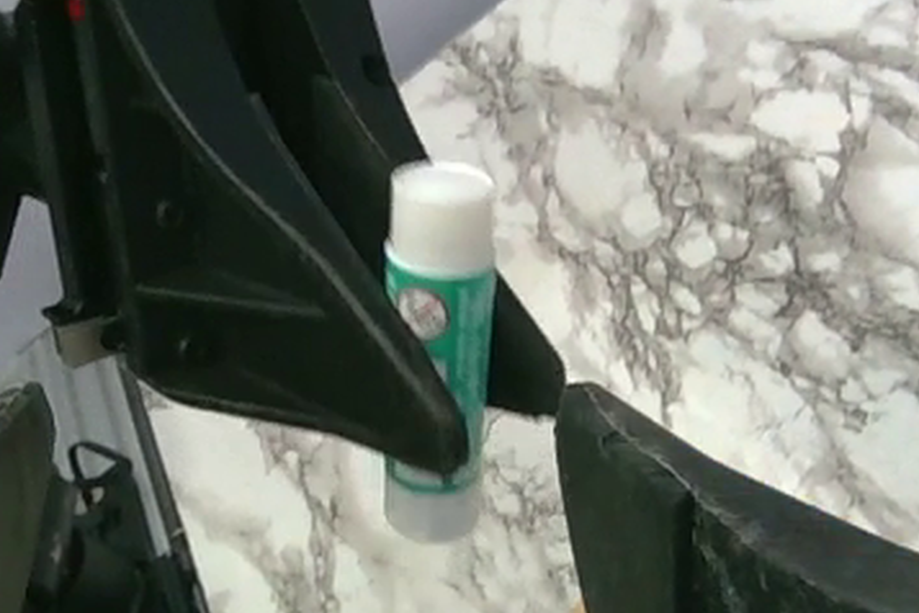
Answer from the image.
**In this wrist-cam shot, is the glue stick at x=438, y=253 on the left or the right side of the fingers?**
Going by the photo, right.

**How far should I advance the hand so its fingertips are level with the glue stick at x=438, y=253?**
The glue stick at x=438, y=253 is 3.0 centimetres ahead.

